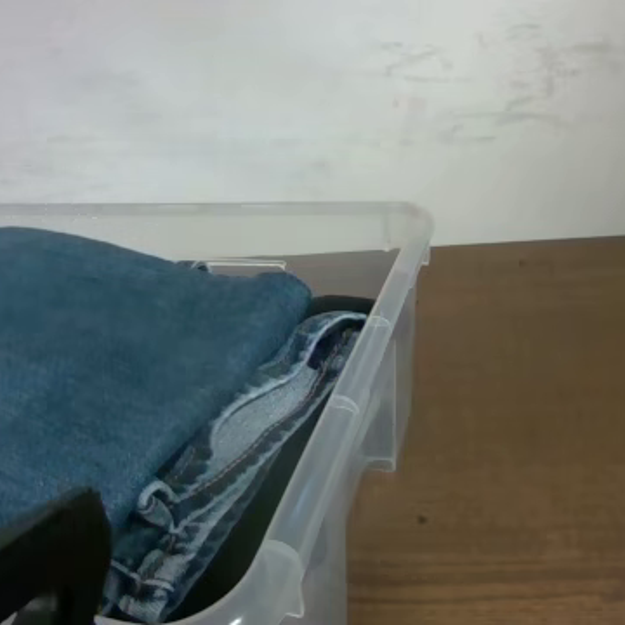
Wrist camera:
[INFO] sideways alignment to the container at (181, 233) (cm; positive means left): +14.0
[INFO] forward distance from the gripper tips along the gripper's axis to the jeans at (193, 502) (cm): 8.4
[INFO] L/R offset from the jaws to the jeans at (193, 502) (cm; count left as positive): +6.6
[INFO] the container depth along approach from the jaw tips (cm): 31.3
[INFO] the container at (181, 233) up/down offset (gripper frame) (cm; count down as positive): +4.5
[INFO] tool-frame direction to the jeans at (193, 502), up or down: down
